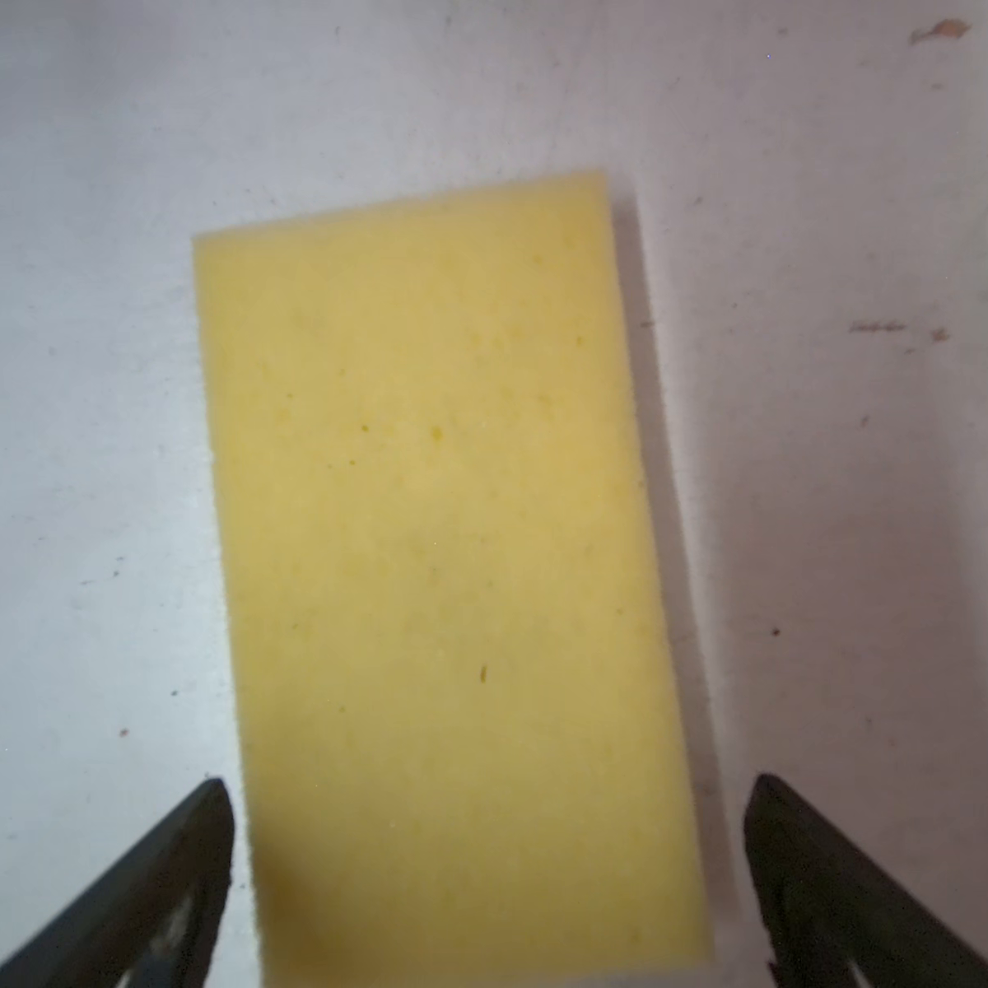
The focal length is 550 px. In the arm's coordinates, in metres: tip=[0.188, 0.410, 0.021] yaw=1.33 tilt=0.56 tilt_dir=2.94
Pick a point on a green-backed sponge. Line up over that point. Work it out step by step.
Green-backed sponge: pixel (440, 557)
Going straight down, the gripper lands at: (489, 808)
Gap right in the picture ≈ -0.008 m
Gap up in the picture ≈ 0.040 m
Picture right, in the arm's axes = (cos(yaw), sin(yaw)) = (cos(1.33), sin(1.33)) = (0.238, 0.971)
Picture up, in the arm's axes = (-sin(yaw), cos(yaw)) = (-0.971, 0.238)
Move = gap right × picture right + gap up × picture up = -0.008 × (0.238, 0.971) + 0.040 × (-0.971, 0.238) = (-0.041, 0.002) m
New position = tip + move = (0.188, 0.410) + (-0.041, 0.002) = (0.147, 0.412) m
Length of the move = √((-0.041)² + 0.002²) = 0.041 m
Lined up before the move (within 0.02 m)? 0.041 ≥ 0.02, so no
